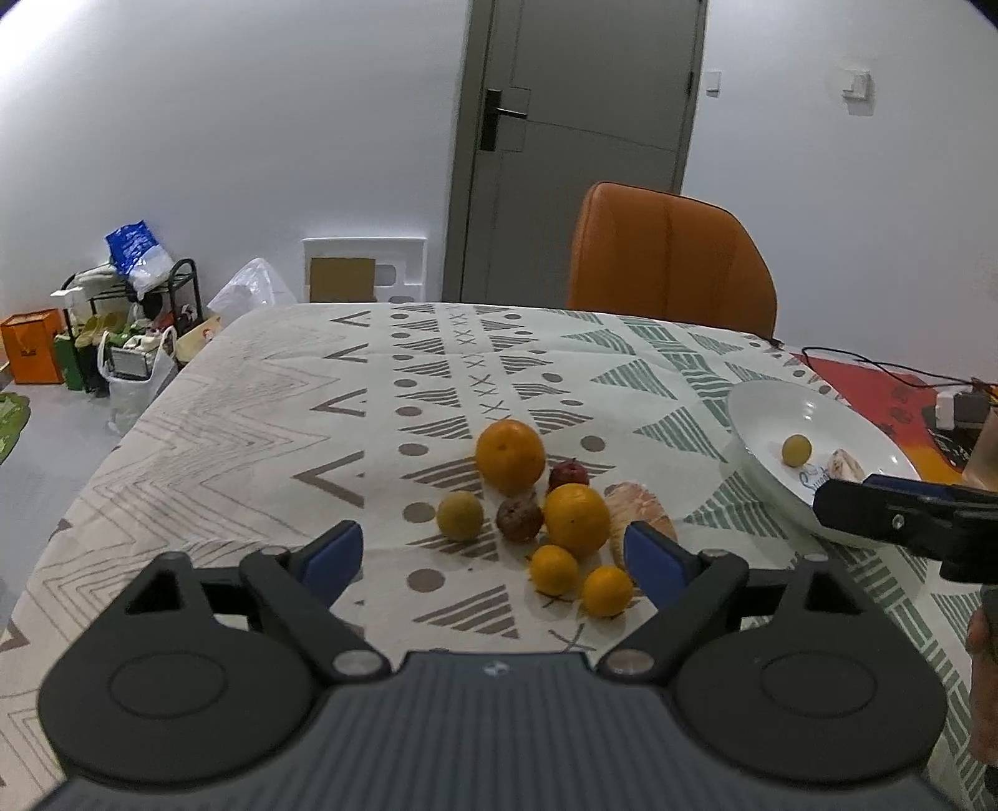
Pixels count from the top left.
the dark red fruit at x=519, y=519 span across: 25 mm.
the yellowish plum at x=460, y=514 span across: 26 mm.
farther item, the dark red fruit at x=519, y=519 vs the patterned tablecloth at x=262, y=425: The patterned tablecloth.
